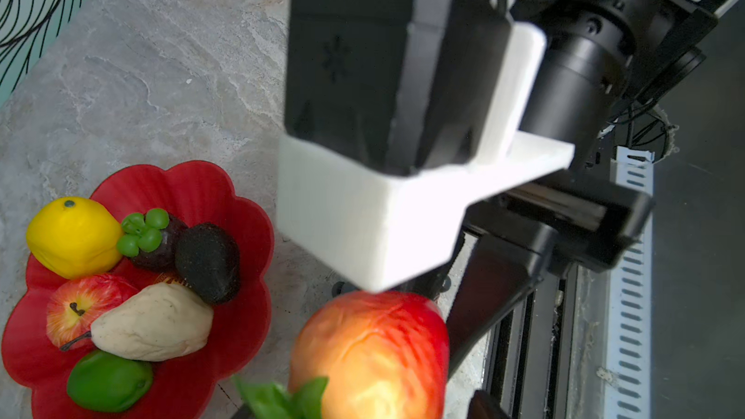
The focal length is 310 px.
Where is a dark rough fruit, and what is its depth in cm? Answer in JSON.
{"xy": [208, 261], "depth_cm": 29.5}
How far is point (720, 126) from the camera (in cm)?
37.4
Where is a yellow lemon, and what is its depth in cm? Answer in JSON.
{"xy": [73, 236], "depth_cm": 27.8}
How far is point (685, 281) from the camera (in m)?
0.317
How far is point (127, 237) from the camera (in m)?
0.300
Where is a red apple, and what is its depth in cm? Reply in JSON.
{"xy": [77, 304], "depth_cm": 27.5}
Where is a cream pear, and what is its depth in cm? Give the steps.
Position in the image: (155, 323)
Edges: (143, 289), (161, 361)
Size in the image = sqrt((161 - 143)^2 + (361 - 289)^2) = 74 px
Real size ≈ 6.2 cm
Depth = focal length * real size / size in the image = 310 * 6.2 / 74 = 26.0 cm
